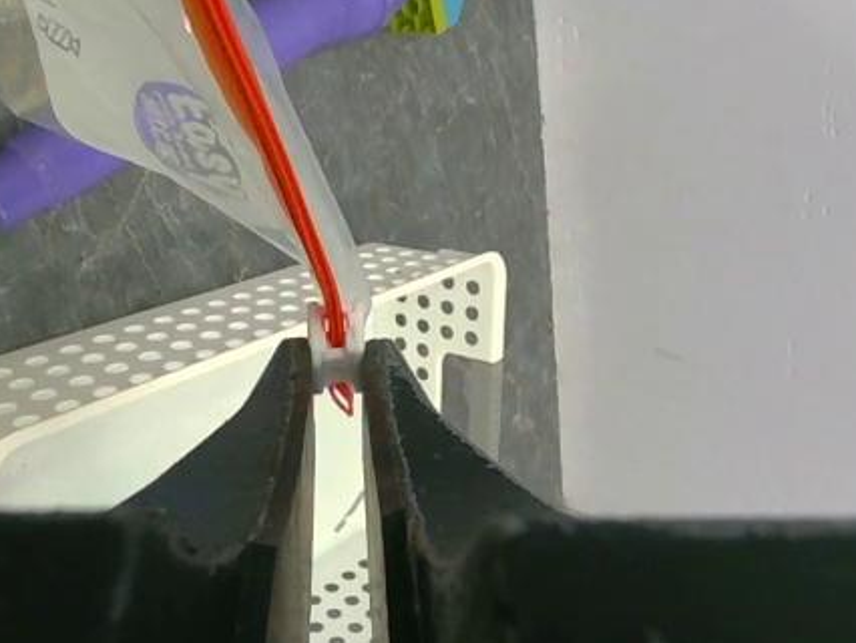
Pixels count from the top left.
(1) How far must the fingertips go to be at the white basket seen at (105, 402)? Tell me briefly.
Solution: Around 15.6 centimeters to the white basket seen at (105, 402).
